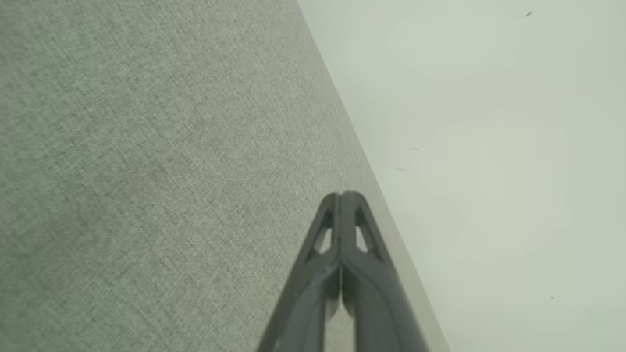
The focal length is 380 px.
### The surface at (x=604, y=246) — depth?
approximately 65.8 centimeters

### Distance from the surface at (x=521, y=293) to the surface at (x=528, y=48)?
approximately 48.9 centimeters

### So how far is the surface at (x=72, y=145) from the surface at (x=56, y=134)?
approximately 0.7 centimeters

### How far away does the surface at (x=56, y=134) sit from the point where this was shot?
approximately 15.0 centimeters

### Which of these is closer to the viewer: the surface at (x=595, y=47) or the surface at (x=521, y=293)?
the surface at (x=595, y=47)

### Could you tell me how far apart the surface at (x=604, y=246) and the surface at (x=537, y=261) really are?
approximately 12.1 centimeters

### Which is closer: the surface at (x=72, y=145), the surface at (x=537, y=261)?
the surface at (x=72, y=145)

